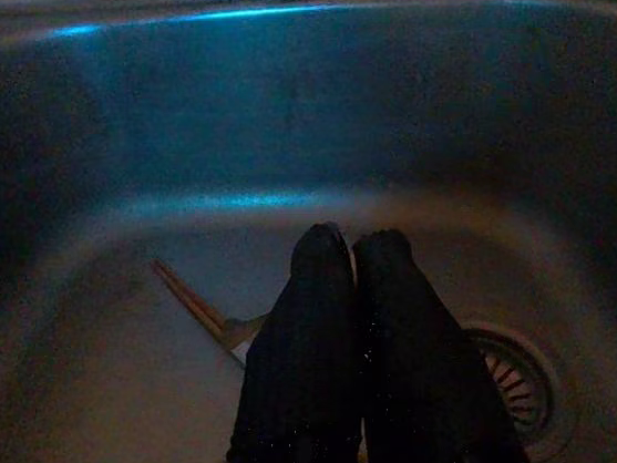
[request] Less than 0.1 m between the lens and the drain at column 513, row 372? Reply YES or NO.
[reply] NO
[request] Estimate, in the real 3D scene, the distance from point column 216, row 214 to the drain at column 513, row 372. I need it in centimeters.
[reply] The distance is about 23.9 cm.
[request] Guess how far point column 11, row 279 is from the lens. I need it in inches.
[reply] Close to 11.8 in.
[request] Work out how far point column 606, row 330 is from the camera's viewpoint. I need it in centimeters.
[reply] 27.4 cm from the camera.
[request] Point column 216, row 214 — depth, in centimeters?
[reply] 35.6 cm, roughly.
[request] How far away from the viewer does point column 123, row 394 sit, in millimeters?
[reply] It's about 281 mm away.
